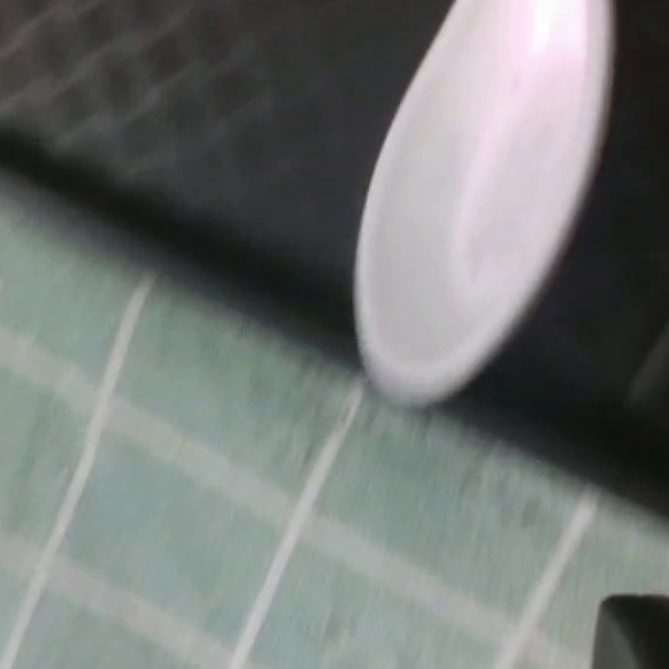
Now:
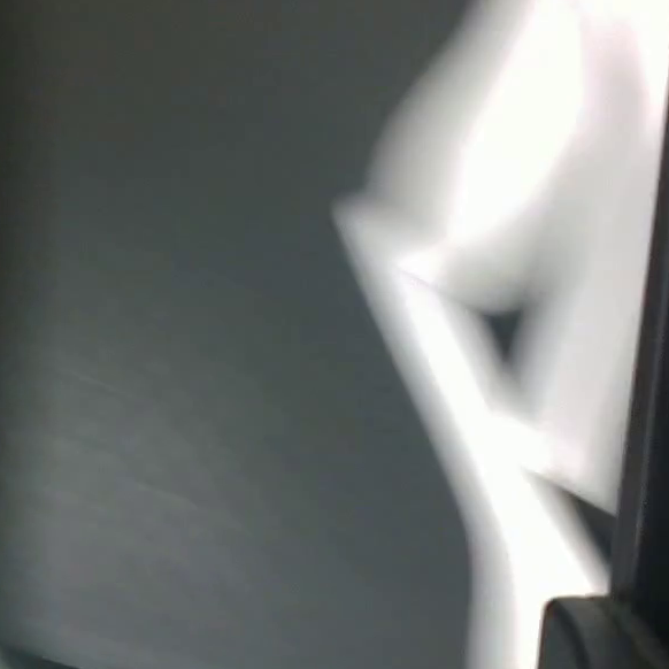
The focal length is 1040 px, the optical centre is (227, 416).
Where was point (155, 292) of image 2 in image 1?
out of view
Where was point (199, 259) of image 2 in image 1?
out of view
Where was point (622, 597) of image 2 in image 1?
on the gripper
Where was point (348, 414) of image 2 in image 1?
out of view
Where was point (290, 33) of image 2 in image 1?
out of view
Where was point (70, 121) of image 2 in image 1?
out of view
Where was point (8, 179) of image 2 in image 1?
out of view
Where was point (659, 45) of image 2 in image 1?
out of view
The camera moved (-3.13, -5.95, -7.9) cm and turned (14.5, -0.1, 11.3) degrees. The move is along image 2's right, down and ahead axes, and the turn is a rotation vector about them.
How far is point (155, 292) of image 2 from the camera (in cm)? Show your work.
Match in image 1: out of view, so can't triangulate
Depth by eye ≈ 27.6 cm
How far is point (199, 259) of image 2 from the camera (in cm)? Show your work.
Match in image 1: out of view, so can't triangulate
Depth by eye ≈ 27.1 cm
